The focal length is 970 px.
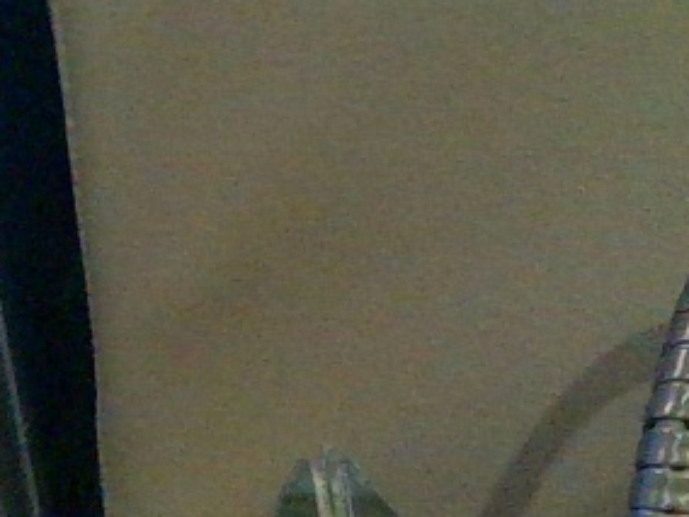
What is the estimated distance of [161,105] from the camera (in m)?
0.250

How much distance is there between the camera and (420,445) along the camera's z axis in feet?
1.017

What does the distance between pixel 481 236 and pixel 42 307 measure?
0.136 meters

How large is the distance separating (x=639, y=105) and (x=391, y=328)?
9.1 centimetres

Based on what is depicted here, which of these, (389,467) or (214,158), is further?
(389,467)

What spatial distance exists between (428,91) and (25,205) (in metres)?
0.122

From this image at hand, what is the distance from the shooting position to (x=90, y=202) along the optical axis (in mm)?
267

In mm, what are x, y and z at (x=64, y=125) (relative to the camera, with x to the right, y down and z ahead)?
(-82, -39, 275)

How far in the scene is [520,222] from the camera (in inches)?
10.63

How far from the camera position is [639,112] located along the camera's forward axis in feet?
0.836

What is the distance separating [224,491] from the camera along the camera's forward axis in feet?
1.056

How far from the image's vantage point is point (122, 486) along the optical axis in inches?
12.82

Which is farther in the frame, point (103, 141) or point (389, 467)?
point (389, 467)

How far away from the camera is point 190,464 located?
316 millimetres

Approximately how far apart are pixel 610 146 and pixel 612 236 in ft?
0.088

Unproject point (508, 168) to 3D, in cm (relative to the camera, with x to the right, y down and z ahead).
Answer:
(4.2, -2.4, 26.2)

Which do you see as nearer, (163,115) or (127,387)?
(163,115)

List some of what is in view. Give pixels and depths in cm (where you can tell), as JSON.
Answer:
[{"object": "ribbed cable hose", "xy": [680, 476]}, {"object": "beige panel", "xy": [462, 156], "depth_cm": 25.9}]
